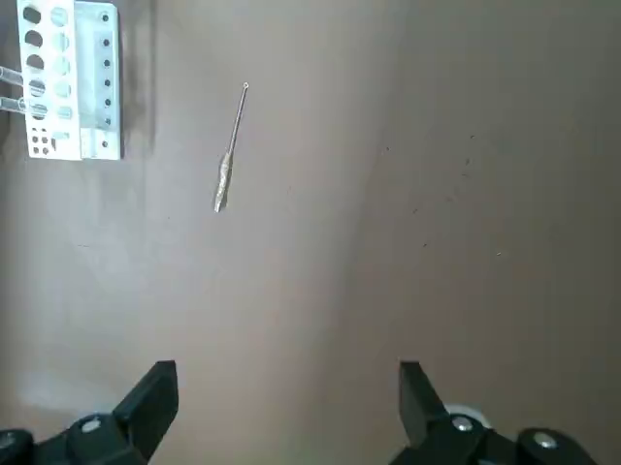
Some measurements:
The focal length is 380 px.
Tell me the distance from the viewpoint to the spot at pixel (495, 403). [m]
0.619 metres
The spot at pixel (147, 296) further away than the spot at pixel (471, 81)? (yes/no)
yes
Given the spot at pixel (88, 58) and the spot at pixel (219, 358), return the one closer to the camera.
the spot at pixel (88, 58)
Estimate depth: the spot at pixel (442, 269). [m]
0.583 metres
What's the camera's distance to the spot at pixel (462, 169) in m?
0.553 metres
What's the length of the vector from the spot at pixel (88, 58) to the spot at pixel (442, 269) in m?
0.607 metres
